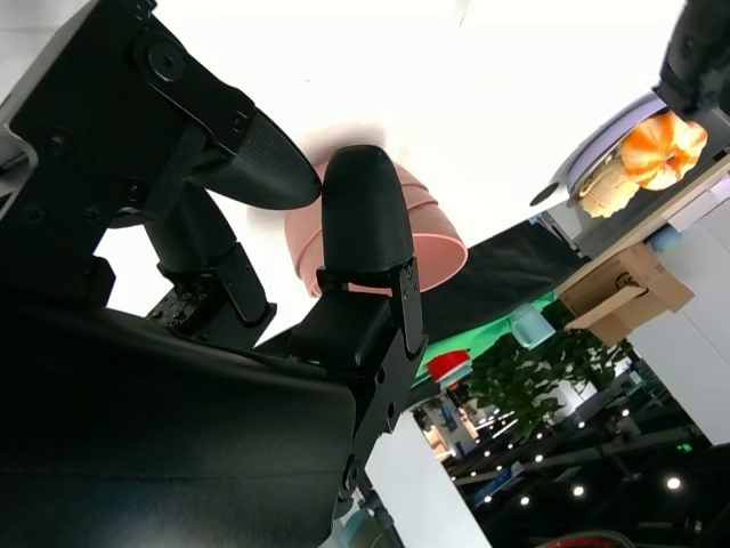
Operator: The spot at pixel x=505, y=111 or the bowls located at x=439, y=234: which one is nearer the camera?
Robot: the bowls located at x=439, y=234
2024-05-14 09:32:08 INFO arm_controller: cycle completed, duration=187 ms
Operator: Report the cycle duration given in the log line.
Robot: 187 ms
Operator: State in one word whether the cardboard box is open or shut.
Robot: open
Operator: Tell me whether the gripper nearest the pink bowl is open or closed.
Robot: partly open
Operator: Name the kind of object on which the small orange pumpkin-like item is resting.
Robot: a purple plate or bowl
